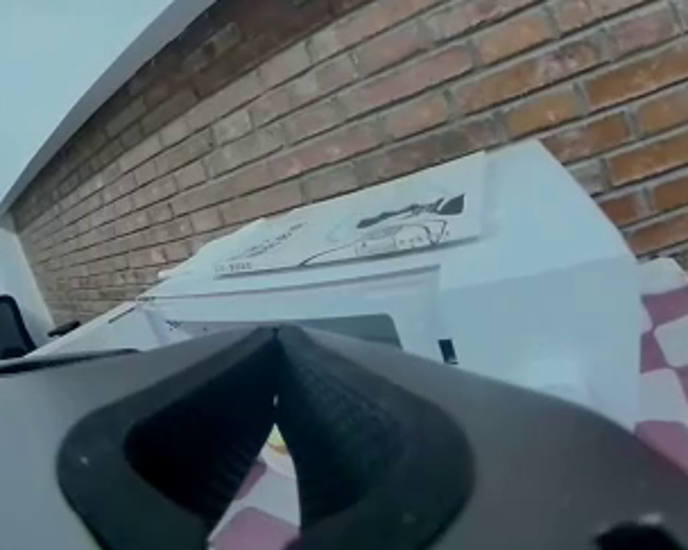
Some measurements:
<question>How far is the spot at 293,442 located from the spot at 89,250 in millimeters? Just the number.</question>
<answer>1433</answer>
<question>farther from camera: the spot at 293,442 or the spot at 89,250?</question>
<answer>spot at 89,250</answer>
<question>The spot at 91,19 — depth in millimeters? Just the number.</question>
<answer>473</answer>
